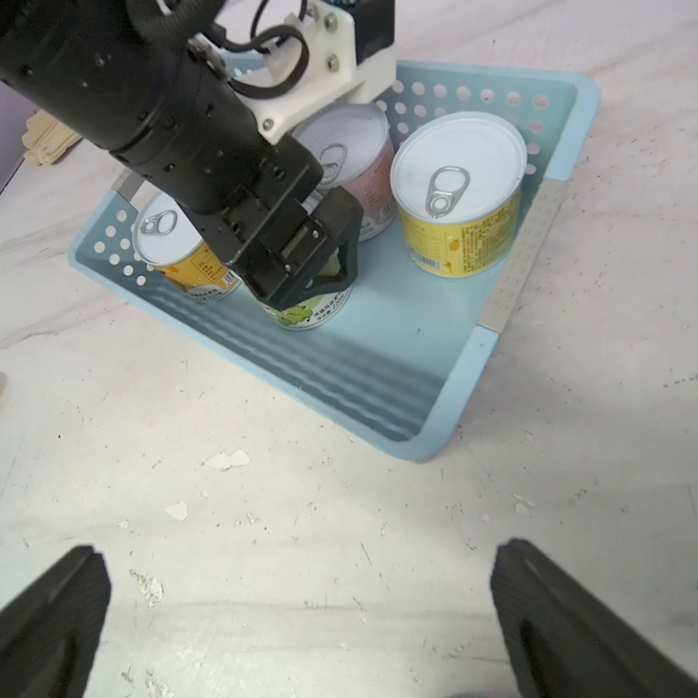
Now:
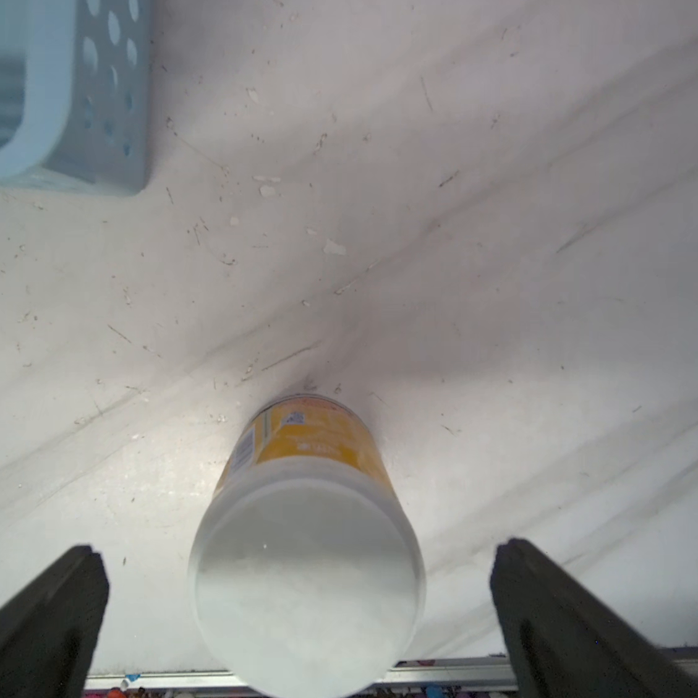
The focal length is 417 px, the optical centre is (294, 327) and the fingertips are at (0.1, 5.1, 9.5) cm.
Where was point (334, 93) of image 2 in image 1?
[600, 463]
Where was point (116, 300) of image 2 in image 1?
[374, 527]
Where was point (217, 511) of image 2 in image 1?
out of view
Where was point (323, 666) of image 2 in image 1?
out of view
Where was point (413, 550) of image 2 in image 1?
out of view
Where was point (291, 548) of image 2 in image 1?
out of view
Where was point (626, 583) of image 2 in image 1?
out of view
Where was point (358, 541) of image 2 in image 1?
out of view
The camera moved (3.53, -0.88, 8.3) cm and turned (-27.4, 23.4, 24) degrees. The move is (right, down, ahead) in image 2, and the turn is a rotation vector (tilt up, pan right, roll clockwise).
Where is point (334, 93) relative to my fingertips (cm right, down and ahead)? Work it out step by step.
In image 1: (600, 463)
Lens distortion: small, but non-square pixels can throw off triangulation
Depth ≈ 17.1 cm
Right of the camera ≈ 1.6 cm
Down from the camera ≈ -9.0 cm
From the fingertips = (right, down, depth) - fingertips = (1.6, -9.0, 17.1) - (0.1, 5.1, 9.5) = (1.5, -14.1, 7.6) cm
Between the fingers? no
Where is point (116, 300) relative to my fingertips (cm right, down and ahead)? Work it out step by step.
In image 1: (374, 527)
Lens distortion: small
Corrected for the turn = (374, 527) rotated by (27.4, -23.4, -24) degrees = (231, 306)
Disparity in x = 231 - 116 = 115 px
Pixels from centre = 231 - 294 = -63 px
Depth = (focal length × move right - pixels from centre × move ahead) / disparity = (417 × 3.53 - (-63) × 8.3) / 115 = (1472.01 - (-522.9)) / 115 = 1994.91 / 115 = 17.3 cm
Right of the camera = (x - centre x) × depth / focal length = (116 - 294) × 17.3 / 417 = -7.4 cm
Down from the camera = (y - centre y) × depth / focal length = (300 - 327) × 17.3 / 417 = -1.1 cm
From the fingertips = (right, down, depth) - fingertips = (-7.4, -1.1, 17.3) - (0.1, 5.1, 9.5) = (-7.5, -6.2, 7.8) cm
Between the fingers? no
